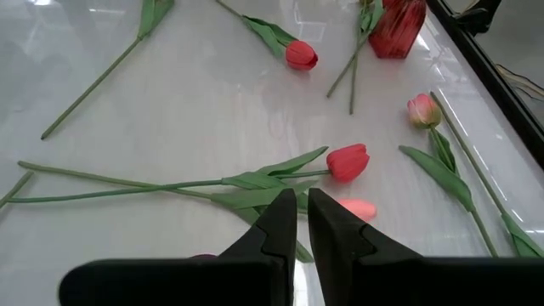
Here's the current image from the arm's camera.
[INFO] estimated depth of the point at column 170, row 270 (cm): 3
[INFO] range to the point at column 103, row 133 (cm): 30
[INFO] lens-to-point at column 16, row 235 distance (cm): 23
